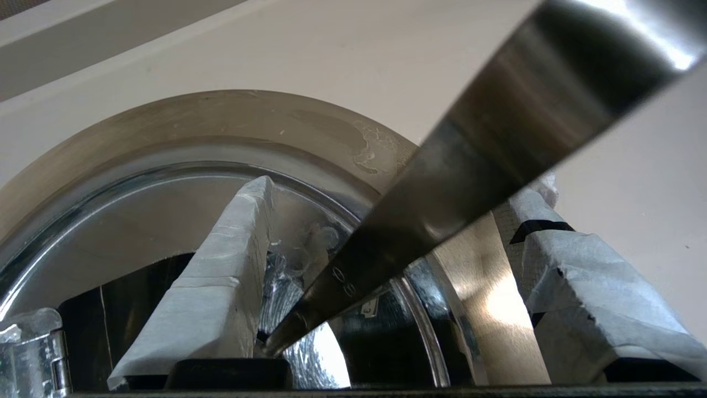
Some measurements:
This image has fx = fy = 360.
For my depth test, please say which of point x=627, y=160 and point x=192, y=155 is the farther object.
point x=192, y=155
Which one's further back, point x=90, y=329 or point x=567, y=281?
point x=90, y=329
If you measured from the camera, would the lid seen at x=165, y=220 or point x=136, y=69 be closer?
the lid seen at x=165, y=220
